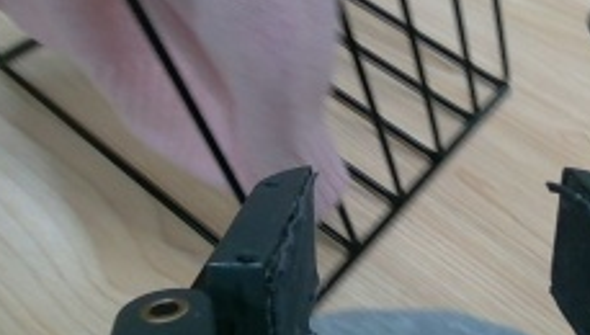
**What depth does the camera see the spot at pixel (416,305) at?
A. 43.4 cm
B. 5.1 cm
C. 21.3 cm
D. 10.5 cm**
C. 21.3 cm

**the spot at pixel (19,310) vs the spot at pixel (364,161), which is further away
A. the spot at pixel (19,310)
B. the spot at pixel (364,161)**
B. the spot at pixel (364,161)

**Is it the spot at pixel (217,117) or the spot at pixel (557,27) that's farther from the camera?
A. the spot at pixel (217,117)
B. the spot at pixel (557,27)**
B. the spot at pixel (557,27)

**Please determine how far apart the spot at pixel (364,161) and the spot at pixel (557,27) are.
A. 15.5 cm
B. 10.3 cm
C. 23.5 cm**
A. 15.5 cm

